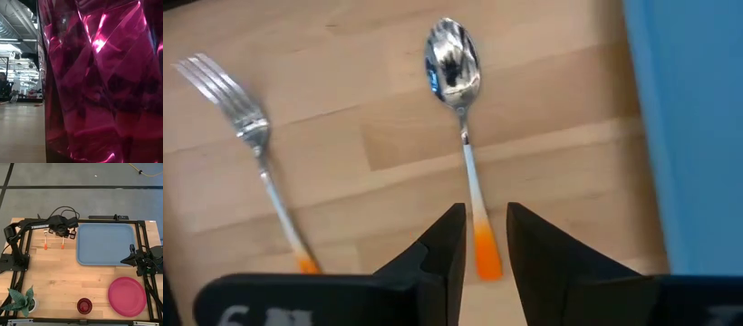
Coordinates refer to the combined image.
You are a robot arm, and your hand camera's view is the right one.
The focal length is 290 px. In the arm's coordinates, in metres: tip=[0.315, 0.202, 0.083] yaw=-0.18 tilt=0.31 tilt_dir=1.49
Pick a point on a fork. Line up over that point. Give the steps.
Fork: at (254, 146)
Where the gripper would land: (475, 188)
Gap right in the image ≈ -0.160 m
Gap up in the image ≈ 0.030 m
Image right, in the arm's axes = (cos(yaw), sin(yaw)) = (cos(-0.18), sin(-0.18)) = (0.984, -0.179)
Image up, in the arm's axes = (-sin(yaw), cos(yaw)) = (0.179, 0.984)
Move = gap right * image right + gap up * image up = -0.160 * (0.984, -0.179) + 0.030 * (0.179, 0.984) = (-0.152, 0.058) m
Goal = tip + move = (0.315, 0.202) + (-0.152, 0.058) = (0.163, 0.260) m
Length of the move = sqrt((-0.152)^2 + 0.058^2) = 0.163 m
Lined up before moving (within 0.02 m)? 0.163 >= 0.02, so no
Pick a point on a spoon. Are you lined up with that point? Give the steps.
Spoon: at (462, 119)
Where the gripper would land: (475, 188)
Gap right in the image ≈ -0.008 m
Gap up in the image ≈ 0.046 m
Image right, in the arm's axes = (cos(yaw), sin(yaw)) = (cos(-0.18), sin(-0.18)) = (0.984, -0.179)
Image up, in the arm's axes = (-sin(yaw), cos(yaw)) = (0.179, 0.984)
Move = gap right * image right + gap up * image up = -0.008 * (0.984, -0.179) + 0.046 * (0.179, 0.984) = (0.000, 0.047) m
Goal = tip + move = (0.315, 0.202) + (0.000, 0.047) = (0.315, 0.249) m
Length of the move = sqrt(0.000^2 + 0.047^2) = 0.047 m
Lined up (within 0.02 m)? 0.047 >= 0.02, so no
